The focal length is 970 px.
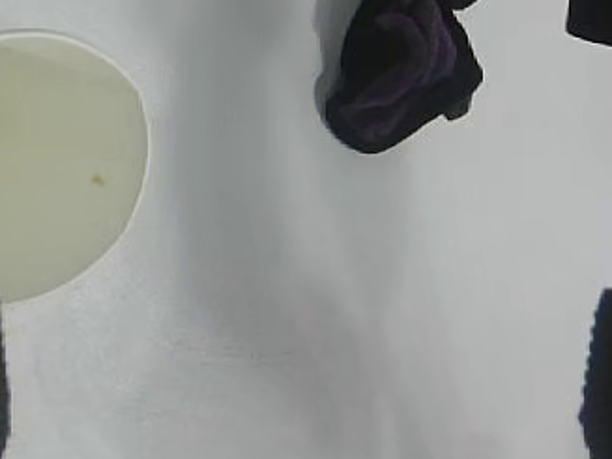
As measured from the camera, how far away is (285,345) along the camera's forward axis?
1.403ft

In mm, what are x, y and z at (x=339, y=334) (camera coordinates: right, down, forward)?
(16, 48, 453)

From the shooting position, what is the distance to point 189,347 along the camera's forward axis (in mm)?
386

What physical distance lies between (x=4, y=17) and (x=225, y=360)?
0.563 ft

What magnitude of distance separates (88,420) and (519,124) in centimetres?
28.4

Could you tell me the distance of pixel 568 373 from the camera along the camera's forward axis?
0.63m

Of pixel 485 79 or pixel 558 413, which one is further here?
pixel 558 413

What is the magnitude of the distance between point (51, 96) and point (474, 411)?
36.3cm

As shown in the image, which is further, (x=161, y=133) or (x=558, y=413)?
(x=558, y=413)

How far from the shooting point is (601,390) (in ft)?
0.40

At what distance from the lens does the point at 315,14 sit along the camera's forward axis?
391 mm

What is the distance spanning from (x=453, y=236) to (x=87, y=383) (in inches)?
8.69

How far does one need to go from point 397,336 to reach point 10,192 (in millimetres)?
256

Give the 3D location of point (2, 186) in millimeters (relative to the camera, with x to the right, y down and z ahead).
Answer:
(-87, -13, 278)

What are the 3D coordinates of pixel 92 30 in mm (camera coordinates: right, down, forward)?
(-71, -66, 318)

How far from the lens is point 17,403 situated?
0.34 m

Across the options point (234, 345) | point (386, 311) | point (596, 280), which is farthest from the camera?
point (596, 280)

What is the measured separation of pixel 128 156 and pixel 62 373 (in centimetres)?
12.2

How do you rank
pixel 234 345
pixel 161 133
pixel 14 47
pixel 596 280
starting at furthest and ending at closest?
pixel 596 280
pixel 234 345
pixel 161 133
pixel 14 47

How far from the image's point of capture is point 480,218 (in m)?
0.52

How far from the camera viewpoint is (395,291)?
0.48 metres

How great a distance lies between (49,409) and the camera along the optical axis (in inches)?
13.55
